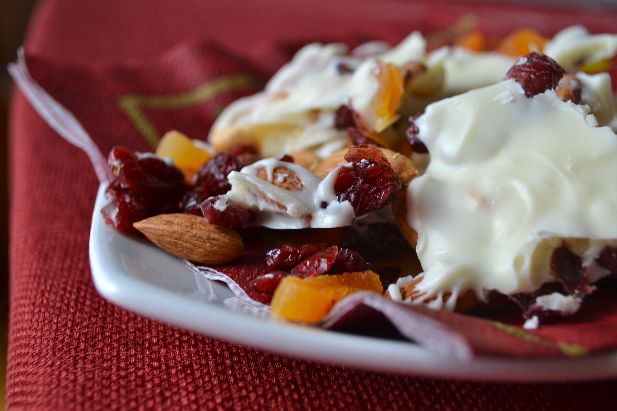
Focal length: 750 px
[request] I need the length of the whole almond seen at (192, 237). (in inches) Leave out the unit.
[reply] 0.9
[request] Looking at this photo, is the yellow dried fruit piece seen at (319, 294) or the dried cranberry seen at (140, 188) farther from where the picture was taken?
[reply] dried cranberry
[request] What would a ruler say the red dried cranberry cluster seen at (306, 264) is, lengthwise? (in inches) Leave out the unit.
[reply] 0.8
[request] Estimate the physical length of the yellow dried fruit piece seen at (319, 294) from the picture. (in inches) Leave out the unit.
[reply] 0.8
